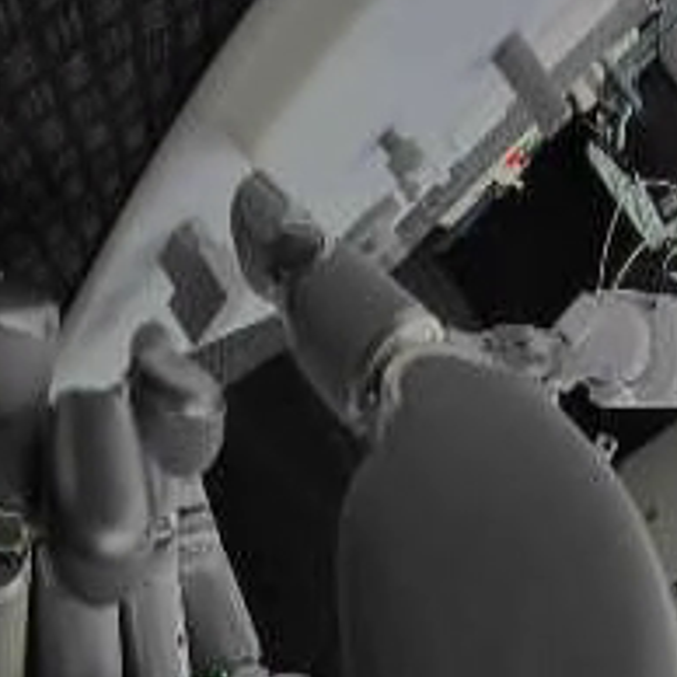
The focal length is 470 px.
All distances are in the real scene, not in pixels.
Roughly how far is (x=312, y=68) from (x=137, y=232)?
0.053 m

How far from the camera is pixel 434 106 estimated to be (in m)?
0.182

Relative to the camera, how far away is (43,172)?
0.080 m

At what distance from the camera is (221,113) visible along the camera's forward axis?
10.0 cm

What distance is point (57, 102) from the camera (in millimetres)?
71

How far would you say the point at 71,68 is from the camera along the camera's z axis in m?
0.069

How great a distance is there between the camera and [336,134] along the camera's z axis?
0.130m

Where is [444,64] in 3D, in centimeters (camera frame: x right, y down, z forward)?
(3.7, -7.3, 15.0)

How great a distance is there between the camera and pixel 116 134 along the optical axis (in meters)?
0.090

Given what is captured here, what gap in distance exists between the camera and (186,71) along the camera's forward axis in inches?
3.67

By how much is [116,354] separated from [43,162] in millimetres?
98

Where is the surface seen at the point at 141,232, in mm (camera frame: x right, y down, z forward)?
(-49, -23, 113)

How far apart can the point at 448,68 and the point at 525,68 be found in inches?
1.68

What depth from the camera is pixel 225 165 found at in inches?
4.85

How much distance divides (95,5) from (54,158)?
0.027 m

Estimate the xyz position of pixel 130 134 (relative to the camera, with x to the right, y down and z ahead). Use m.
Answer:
(-0.044, -0.037, 0.093)
